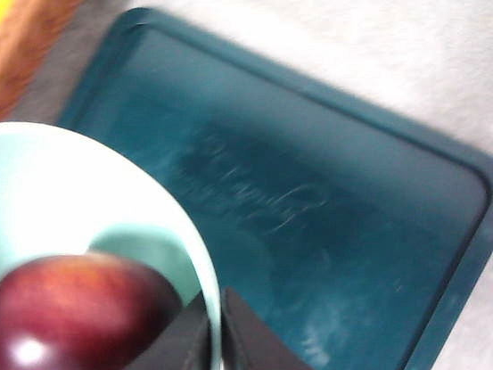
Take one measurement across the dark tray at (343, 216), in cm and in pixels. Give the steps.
Actual size ≈ 26.8 cm
Edges: (73, 95), (465, 302)
Size in the image = √((465 − 73)² + (302 − 95)²) = 443 px
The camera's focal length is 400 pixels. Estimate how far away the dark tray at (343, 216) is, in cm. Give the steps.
Depth = focal length × actual size ÷ size in the image = 400 × 26.8 ÷ 443 = 24.2 cm
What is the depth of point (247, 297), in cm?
23.7
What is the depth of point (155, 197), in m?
0.108
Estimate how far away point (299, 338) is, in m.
0.229
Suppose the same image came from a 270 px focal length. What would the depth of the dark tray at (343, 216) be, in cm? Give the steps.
Depth = focal length × actual size ÷ size in the image = 270 × 26.8 ÷ 443 = 16.3 cm
